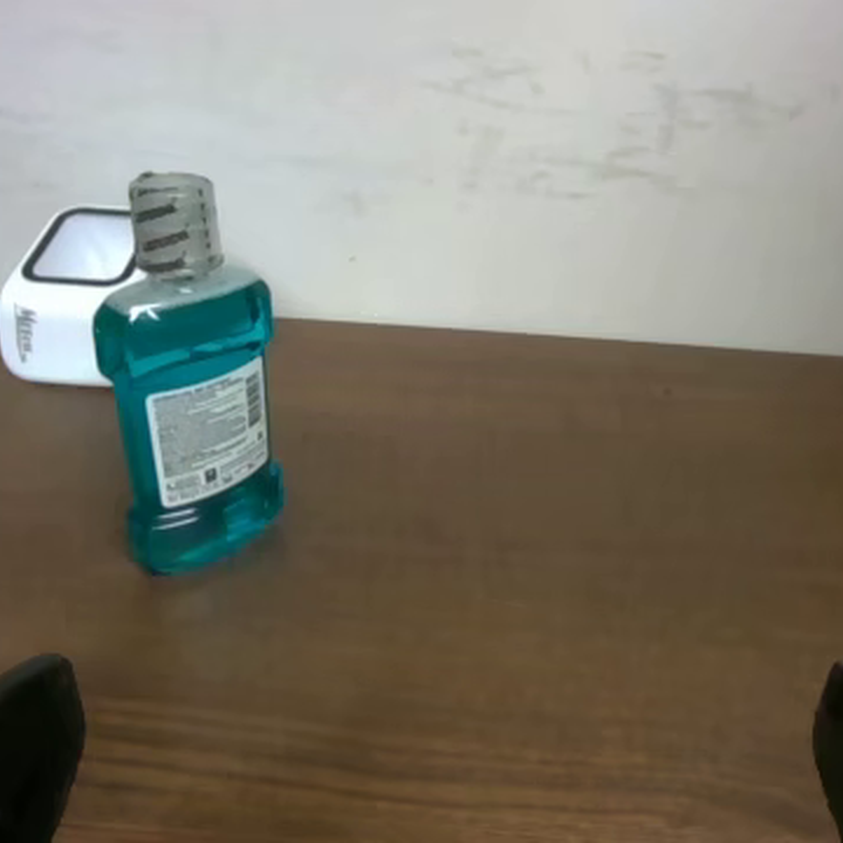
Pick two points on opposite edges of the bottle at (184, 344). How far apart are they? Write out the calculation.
Actual size ≈ 17.2 cm
Edges: (174, 174), (198, 565)
Size in the image = sqrt((198 - 174)^2 + (565 - 174)^2) = 392 px
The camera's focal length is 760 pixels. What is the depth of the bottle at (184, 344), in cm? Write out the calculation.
Depth = focal length * actual size / size in the image = 760 * 17.2 / 392 = 33.3 cm
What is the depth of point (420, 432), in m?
0.486
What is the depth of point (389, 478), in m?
0.436
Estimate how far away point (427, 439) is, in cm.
47.8
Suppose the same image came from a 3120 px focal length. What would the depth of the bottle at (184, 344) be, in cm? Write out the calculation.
Depth = focal length * actual size / size in the image = 3120 * 17.2 / 392 = 136.9 cm
